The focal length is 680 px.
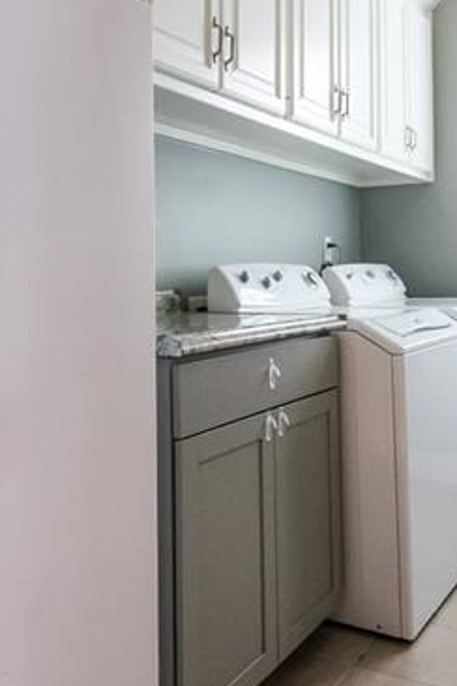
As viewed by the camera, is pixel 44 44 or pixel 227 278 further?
pixel 227 278

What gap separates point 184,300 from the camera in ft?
7.10

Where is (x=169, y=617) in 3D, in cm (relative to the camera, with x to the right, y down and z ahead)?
(-11, 51, 134)

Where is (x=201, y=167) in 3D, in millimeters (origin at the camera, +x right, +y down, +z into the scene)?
(-90, -599, 2275)

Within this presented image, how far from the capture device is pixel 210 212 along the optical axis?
91.8 inches

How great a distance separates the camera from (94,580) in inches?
39.5

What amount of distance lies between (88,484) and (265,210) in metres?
1.80

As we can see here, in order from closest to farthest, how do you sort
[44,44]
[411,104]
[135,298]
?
[44,44], [135,298], [411,104]

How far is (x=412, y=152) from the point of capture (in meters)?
2.93

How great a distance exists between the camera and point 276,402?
1.59 metres

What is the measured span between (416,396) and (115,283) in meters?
1.13

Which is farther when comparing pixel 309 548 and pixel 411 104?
pixel 411 104

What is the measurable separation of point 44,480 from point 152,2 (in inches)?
44.0

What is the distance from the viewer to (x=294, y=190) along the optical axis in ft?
9.26

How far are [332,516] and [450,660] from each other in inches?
18.6

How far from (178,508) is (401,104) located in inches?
85.3

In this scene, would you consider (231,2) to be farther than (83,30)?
Yes

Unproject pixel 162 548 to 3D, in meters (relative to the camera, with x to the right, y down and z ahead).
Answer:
(-0.12, 0.38, 1.33)

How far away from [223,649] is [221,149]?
1.56 m

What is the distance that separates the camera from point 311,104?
2157 millimetres

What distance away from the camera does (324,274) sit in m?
2.64

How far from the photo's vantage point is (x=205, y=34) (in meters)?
1.67

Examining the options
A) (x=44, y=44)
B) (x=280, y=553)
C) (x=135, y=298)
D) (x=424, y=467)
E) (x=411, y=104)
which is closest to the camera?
(x=44, y=44)
